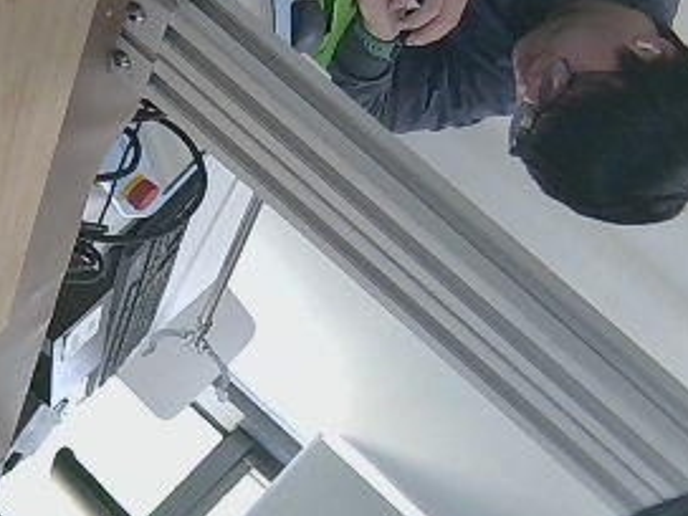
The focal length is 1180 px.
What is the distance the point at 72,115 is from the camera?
570 mm

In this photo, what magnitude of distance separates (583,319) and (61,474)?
71.7 cm

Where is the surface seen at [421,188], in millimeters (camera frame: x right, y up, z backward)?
(32, 29, -513)

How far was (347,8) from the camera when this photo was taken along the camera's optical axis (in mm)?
1275

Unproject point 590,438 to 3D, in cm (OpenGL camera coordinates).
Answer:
(10.3, -7.7, -51.0)

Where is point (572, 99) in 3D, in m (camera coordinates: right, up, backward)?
(0.237, 0.165, -1.303)

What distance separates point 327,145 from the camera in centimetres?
51.0

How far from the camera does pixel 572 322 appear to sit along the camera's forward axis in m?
0.504

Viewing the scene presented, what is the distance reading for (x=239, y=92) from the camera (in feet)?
1.730

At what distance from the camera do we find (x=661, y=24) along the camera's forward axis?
1.402 meters

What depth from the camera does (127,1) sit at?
20.71 inches

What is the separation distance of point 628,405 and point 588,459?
37mm

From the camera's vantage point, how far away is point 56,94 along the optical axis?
1.662 ft

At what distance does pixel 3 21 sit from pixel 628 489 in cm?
31.7

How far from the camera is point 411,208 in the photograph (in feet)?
1.659

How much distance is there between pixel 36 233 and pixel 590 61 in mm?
812

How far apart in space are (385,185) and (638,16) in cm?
93.3
